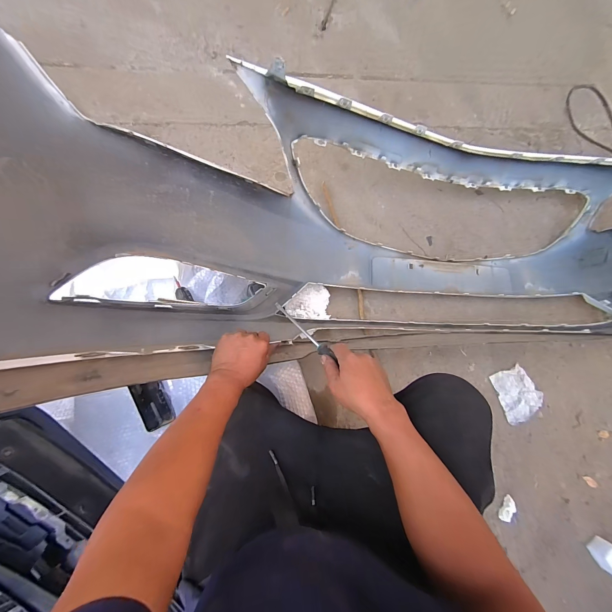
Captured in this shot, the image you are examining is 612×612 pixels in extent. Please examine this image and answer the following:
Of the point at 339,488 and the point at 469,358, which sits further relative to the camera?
the point at 469,358

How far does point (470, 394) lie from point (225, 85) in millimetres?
1026

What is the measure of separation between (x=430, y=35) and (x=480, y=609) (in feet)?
4.700

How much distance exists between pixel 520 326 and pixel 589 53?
1.108m

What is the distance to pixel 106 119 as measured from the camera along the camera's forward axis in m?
0.809

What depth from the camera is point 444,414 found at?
0.436 metres

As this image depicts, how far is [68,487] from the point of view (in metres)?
0.494

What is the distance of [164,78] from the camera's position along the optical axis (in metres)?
0.843

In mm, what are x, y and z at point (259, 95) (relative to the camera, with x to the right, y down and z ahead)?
(-92, -414, 568)

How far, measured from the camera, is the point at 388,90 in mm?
948

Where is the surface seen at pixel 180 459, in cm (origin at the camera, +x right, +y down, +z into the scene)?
(-15.1, 18.5, 34.9)

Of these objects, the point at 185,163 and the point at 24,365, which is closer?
the point at 24,365

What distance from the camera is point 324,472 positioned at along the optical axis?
0.487 m

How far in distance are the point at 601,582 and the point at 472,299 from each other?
34.35 inches

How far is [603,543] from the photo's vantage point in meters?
0.804

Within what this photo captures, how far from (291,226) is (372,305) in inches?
12.89

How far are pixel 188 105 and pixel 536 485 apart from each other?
1.497 metres

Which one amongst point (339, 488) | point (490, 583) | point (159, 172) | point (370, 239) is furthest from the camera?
point (370, 239)

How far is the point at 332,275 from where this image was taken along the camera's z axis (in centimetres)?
79.2

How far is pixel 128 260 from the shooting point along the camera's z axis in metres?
0.818

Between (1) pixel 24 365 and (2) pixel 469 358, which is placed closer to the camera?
(1) pixel 24 365

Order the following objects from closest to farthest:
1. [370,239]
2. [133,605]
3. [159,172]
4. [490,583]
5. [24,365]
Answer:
[133,605] < [490,583] < [24,365] < [159,172] < [370,239]

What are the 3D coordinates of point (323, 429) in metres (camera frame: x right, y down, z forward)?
(0.031, 0.224, 0.525)
